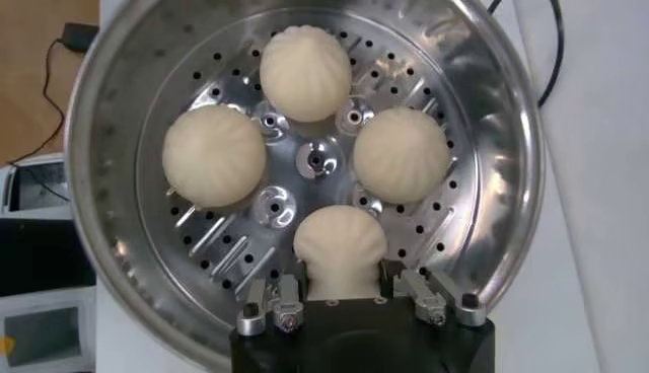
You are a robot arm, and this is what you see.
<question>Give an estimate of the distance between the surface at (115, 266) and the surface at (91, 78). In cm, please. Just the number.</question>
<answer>12</answer>
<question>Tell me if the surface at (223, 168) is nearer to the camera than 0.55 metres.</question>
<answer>Yes.</answer>
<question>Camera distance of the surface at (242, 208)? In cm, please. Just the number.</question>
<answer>27</answer>
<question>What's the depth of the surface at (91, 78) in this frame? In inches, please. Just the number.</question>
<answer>8</answer>
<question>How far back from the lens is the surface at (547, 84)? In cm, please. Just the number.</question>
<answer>44</answer>
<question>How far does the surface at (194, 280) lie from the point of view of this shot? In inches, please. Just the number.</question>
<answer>10</answer>
